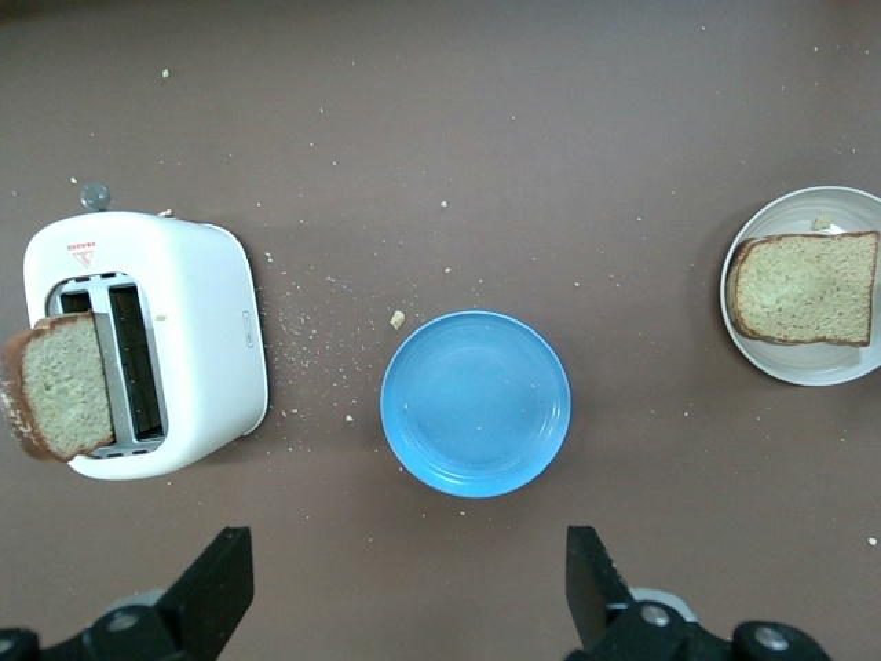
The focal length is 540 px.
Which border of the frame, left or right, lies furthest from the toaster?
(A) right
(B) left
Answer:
(A) right
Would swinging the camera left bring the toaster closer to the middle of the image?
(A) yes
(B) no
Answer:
(A) yes
